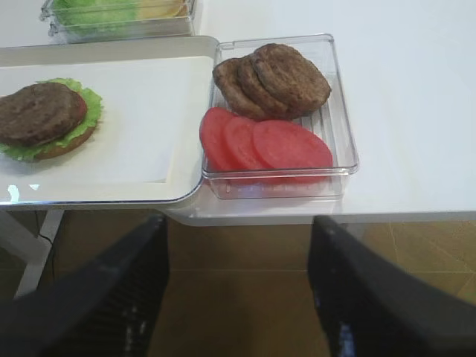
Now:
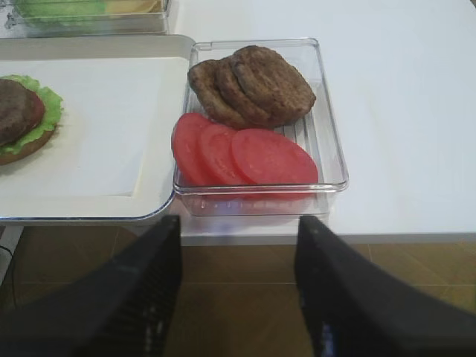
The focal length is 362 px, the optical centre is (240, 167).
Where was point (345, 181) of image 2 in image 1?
[356, 164]
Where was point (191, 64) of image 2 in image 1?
[215, 62]
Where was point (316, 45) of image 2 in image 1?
[331, 40]
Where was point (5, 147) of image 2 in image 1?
[55, 142]
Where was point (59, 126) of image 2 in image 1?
[99, 122]
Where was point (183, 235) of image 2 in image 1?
[210, 216]
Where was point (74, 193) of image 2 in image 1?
[115, 181]
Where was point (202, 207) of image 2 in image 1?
[227, 191]
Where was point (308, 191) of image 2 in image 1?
[323, 174]
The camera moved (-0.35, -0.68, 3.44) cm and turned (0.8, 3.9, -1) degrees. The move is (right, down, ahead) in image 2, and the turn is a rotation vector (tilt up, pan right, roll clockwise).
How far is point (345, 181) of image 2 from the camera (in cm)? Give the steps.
In image 1: (356, 164)
Lens distortion: small
Corrected for the turn = (356, 164) rotated by (-0.8, -3.9, 1) degrees = (329, 171)
Shift in x = 329 − 345 = -16 px
Pixels from centre = 329 − 240 = 89 px
Depth = (focal length × move right − pixels from centre × move ahead) ÷ shift = (362 × (-0.35) − 89 × 3.44) ÷ (-16) = (-126.7 − 306.16) ÷ (-16) = -432.86 ÷ (-16) = 27.1 cm
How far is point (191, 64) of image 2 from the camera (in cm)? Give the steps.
In image 1: (215, 62)
Lens distortion: small
Corrected for the turn = (215, 62) rotated by (-0.8, -3.9, 1) degrees = (192, 66)
Shift in y = 66 − 64 = 2 px, too small to triangulate
Estimated depth ≈ 37.8 cm
